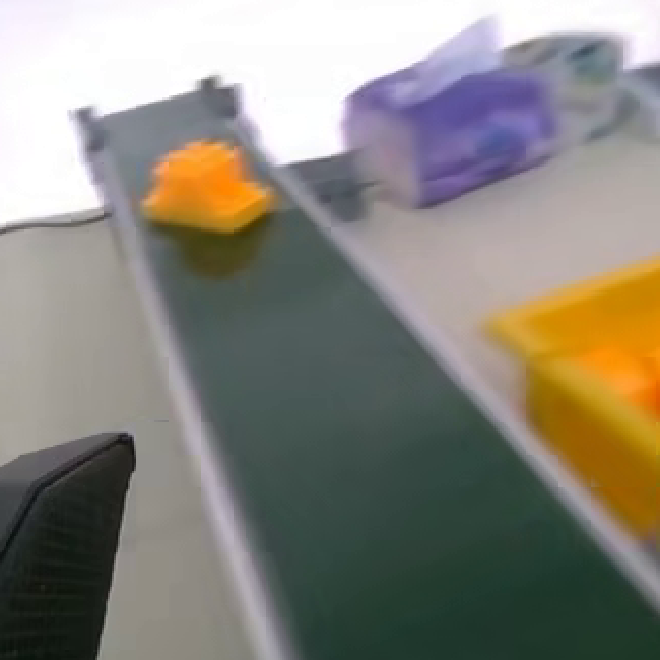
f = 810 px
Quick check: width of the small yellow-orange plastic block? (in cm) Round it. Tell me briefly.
roughly 6 cm
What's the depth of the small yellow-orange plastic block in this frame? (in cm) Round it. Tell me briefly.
Approximately 39 cm.
